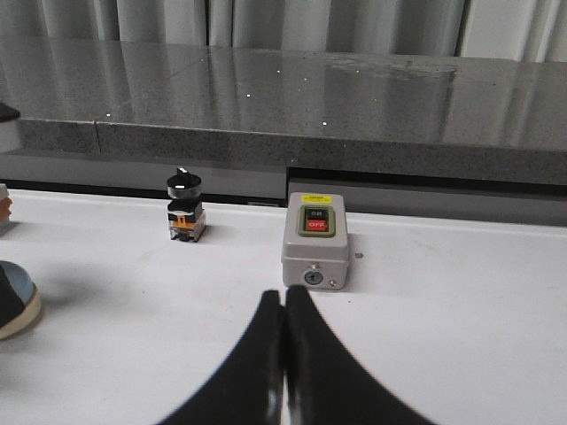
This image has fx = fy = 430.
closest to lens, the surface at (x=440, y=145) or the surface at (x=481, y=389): The surface at (x=481, y=389).
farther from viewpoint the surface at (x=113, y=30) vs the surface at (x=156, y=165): The surface at (x=113, y=30).
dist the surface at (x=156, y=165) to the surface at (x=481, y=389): 41.1 cm.
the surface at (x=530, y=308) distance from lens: 36.1 cm.
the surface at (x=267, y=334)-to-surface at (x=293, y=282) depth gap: 29.0 cm.
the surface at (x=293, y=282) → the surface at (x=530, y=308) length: 19.6 cm.
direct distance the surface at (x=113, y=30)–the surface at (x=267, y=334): 113.5 cm.
